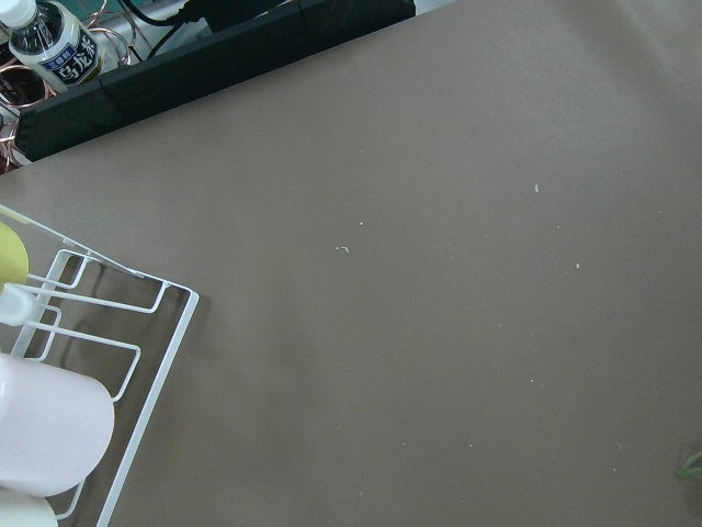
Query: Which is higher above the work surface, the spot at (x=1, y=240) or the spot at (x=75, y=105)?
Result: the spot at (x=1, y=240)
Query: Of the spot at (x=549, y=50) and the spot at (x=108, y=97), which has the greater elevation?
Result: the spot at (x=108, y=97)
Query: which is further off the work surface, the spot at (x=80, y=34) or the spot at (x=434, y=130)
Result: the spot at (x=80, y=34)
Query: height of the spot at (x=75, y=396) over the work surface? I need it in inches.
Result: 4.1 inches
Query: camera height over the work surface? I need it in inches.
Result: 15.6 inches
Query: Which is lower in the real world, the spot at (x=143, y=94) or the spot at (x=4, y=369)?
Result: the spot at (x=143, y=94)
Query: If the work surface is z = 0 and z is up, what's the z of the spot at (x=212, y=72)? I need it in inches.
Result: 0.8 inches
